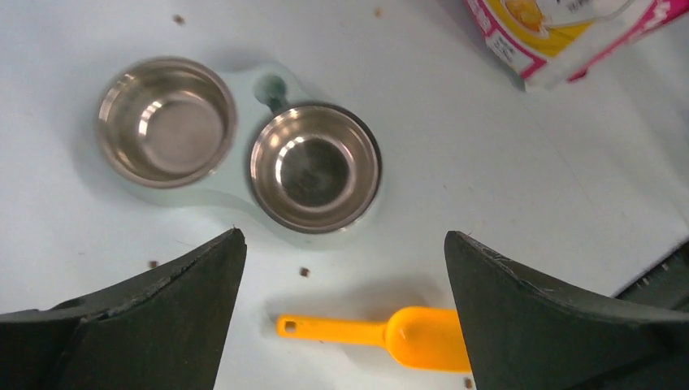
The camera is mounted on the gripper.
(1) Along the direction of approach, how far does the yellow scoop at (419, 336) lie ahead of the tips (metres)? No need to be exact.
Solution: ~0.04 metres
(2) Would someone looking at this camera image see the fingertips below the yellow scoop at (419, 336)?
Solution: no
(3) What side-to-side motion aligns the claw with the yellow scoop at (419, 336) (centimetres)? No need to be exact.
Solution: 8 centimetres to the right
